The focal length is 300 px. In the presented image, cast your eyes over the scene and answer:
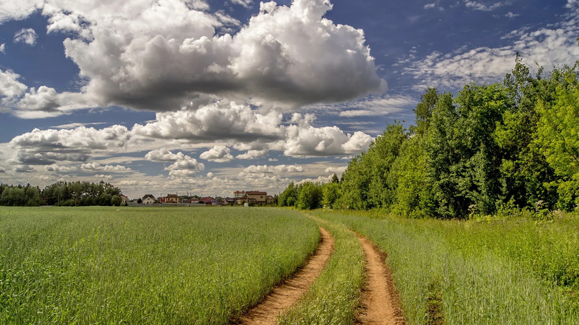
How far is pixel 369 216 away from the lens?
36844 mm

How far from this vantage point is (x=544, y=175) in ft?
71.8

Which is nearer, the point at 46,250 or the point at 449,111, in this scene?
the point at 46,250

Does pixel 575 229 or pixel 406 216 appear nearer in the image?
pixel 575 229

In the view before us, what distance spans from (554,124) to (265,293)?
2133 centimetres

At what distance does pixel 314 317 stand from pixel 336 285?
2.19m

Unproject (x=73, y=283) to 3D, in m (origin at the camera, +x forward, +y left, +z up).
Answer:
(7.32, 5.30, -2.96)

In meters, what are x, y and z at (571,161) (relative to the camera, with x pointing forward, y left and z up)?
(18.12, -17.14, 0.08)

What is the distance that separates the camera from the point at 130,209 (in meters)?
59.3

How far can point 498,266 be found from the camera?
8180 millimetres

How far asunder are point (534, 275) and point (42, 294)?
12.4m

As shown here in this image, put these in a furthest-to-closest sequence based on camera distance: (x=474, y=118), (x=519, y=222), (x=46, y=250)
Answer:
(x=474, y=118) → (x=519, y=222) → (x=46, y=250)

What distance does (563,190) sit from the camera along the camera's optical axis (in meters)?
19.2

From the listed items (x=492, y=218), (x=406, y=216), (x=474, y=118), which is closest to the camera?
(x=492, y=218)

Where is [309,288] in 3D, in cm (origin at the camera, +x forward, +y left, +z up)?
(929, -64, -393)

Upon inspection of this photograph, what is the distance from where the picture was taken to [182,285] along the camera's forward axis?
25.2 feet

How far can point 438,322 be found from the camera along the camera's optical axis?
22.4 ft

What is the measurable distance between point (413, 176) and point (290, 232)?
55.0ft

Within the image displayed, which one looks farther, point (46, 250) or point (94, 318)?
point (46, 250)

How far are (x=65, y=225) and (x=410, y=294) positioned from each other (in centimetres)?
1918

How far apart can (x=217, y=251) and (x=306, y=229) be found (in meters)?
10.9

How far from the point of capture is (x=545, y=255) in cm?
832

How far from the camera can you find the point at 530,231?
1073cm
